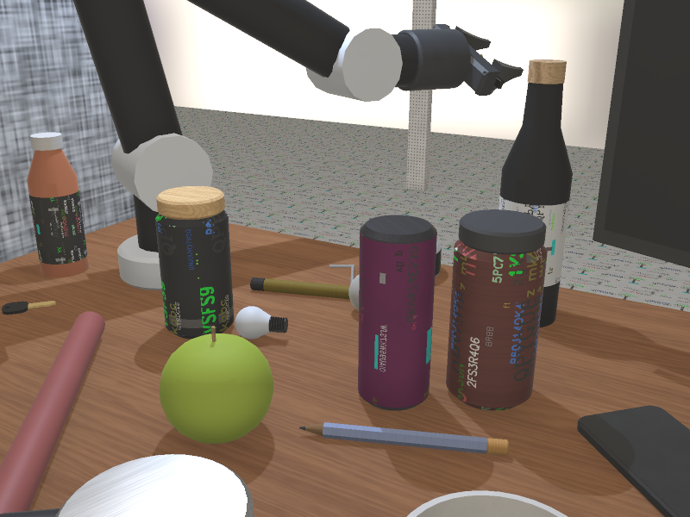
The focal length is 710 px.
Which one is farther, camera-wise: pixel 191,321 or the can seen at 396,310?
Pixel 191,321 is further away.
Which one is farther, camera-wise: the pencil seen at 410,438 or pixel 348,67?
Pixel 348,67 is further away.
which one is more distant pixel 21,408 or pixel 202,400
Pixel 21,408 is further.
